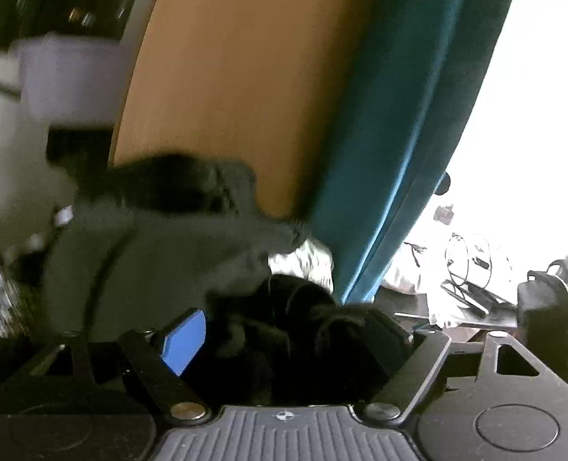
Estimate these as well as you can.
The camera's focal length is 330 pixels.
* **measured depth of the spot at pixel (157, 40):** 32 cm
* **curtain position in the image:** (395, 118)
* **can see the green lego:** Nope
* **the spot at pixel (92, 218) observed depth:** 24 cm
